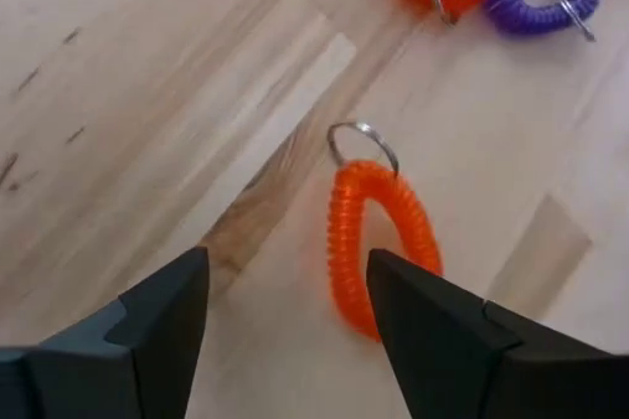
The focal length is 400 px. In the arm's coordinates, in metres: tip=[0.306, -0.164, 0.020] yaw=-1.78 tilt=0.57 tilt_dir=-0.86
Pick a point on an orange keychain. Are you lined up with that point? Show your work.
Orange keychain: at (365, 181)
Where the gripper would land: (276, 266)
Gap right in the image: about 0.023 m
Gap up in the image: about 0.026 m
Image right, in the arm's axes = (cos(yaw), sin(yaw)) = (cos(-1.78), sin(-1.78)) = (-0.208, -0.978)
Image up, in the arm's axes = (-sin(yaw), cos(yaw)) = (0.978, -0.208)
Move = gap right * image right + gap up * image up = 0.023 * (-0.208, -0.978) + 0.026 * (0.978, -0.208) = (0.021, -0.028) m
New position = tip + move = (0.306, -0.164) + (0.021, -0.028) = (0.327, -0.192) m
Distance to move = sqrt(0.021^2 + (-0.028)^2) = 0.035 m
Lined up (within 0.02 m)? 0.035 >= 0.02, so no
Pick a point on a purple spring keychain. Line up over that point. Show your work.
Purple spring keychain: at (522, 20)
Where the gripper would land: (276, 266)
Gap right in the image: about 0.096 m
Gap up in the image: about 0.092 m
Image right, in the arm's axes = (cos(yaw), sin(yaw)) = (cos(-1.78), sin(-1.78)) = (-0.208, -0.978)
Image up, in the arm's axes = (-sin(yaw), cos(yaw)) = (0.978, -0.208)
Move = gap right * image right + gap up * image up = 0.096 * (-0.208, -0.978) + 0.092 * (0.978, -0.208) = (0.070, -0.113) m
New position = tip + move = (0.306, -0.164) + (0.070, -0.113) = (0.376, -0.277) m
Distance to move = sqrt(0.070^2 + (-0.113)^2) = 0.133 m
Lined up before moving (within 0.02 m)? 0.133 >= 0.02, so no
